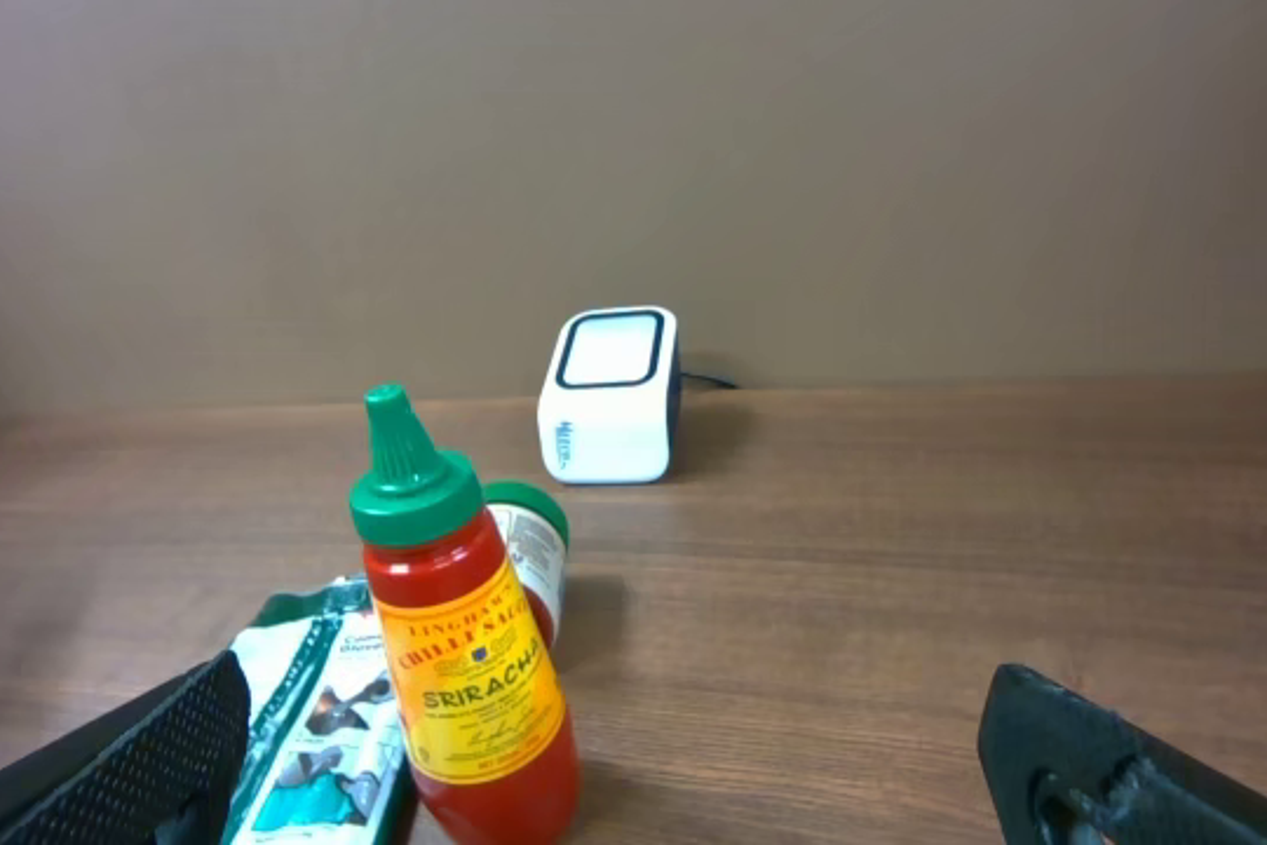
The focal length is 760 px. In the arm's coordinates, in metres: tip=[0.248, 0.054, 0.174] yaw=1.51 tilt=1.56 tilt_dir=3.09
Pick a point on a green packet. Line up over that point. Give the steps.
Green packet: pixel (327, 782)
Going straight down, the gripper lands: below the image
Error right in the image ≈ -0.143 m
Error up in the image ≈ 0.142 m
Image right, in the arm's axes = (cos(yaw), sin(yaw)) = (cos(1.51), sin(1.51)) = (0.061, 0.998)
Image up, in the arm's axes = (-sin(yaw), cos(yaw)) = (-0.998, 0.061)
Move = error right × image right + error up × image up = -0.143 × (0.061, 0.998) + 0.142 × (-0.998, 0.061) = (-0.150, -0.134) m
New position = tip + move = (0.248, 0.054) + (-0.150, -0.134) = (0.098, -0.080) m
Length of the move = √((-0.150)² + (-0.134)²) = 0.201 m
Lined up before moving (within 0.02 m)? 0.201 ≥ 0.02, so no
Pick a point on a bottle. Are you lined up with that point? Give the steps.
Bottle: pixel (489, 735)
Going straight down, the gripper lands: below the image
Error right in the image ≈ -0.057 m
Error up in the image ≈ 0.104 m
Image right, in the arm's axes = (cos(yaw), sin(yaw)) = (cos(1.51), sin(1.51)) = (0.061, 0.998)
Image up, in the arm's axes = (-sin(yaw), cos(yaw)) = (-0.998, 0.061)
Move = error right × image right + error up × image up = -0.057 × (0.061, 0.998) + 0.104 × (-0.998, 0.061) = (-0.107, -0.051) m
New position = tip + move = (0.248, 0.054) + (-0.107, -0.051) = (0.141, 0.003) m
Length of the move = √((-0.107)² + (-0.051)²) = 0.119 m
Lined up (within 0.02 m)? 0.119 ≥ 0.02, so no
